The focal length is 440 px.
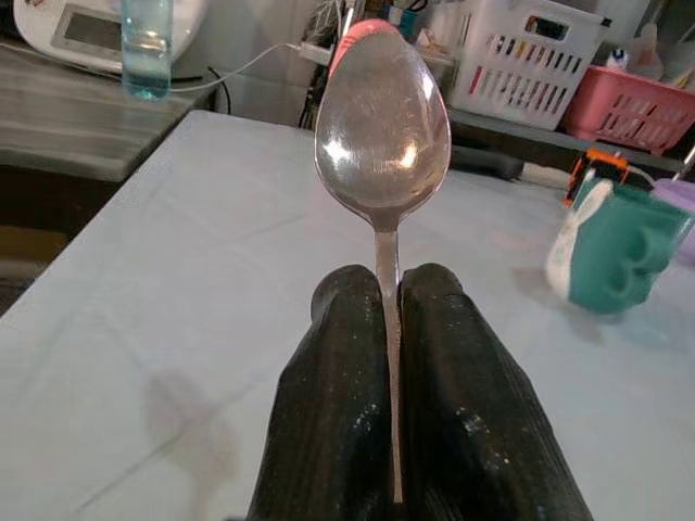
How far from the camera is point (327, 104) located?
0.128 m

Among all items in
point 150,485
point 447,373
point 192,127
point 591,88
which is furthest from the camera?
point 591,88

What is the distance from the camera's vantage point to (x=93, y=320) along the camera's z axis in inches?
8.18

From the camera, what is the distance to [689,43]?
85.5cm

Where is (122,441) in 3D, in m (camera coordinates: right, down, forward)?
(-0.079, 0.067, 0.154)

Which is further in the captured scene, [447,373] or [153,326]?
[153,326]

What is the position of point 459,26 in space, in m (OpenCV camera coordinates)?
(0.198, -0.391, 0.754)

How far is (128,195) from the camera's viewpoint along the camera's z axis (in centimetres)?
34.9

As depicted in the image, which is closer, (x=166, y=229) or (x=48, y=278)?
(x=48, y=278)

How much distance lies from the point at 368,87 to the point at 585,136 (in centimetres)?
85.8

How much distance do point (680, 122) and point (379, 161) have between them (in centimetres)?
98.2

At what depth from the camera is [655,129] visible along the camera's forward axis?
84.0 centimetres

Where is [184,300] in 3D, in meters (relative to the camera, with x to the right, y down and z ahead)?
(-0.088, 0.026, 0.239)

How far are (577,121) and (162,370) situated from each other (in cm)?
88.0

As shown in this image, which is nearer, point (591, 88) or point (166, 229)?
point (166, 229)

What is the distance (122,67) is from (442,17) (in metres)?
0.571

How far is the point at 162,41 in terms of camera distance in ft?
2.147

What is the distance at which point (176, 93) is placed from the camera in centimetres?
75.3

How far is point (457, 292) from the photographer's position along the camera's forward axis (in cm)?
8.1

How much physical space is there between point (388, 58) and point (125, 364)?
0.529ft

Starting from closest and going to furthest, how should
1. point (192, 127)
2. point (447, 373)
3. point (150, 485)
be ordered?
1. point (447, 373)
2. point (150, 485)
3. point (192, 127)

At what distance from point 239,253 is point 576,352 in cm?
23.6

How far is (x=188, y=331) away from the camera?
0.217 metres
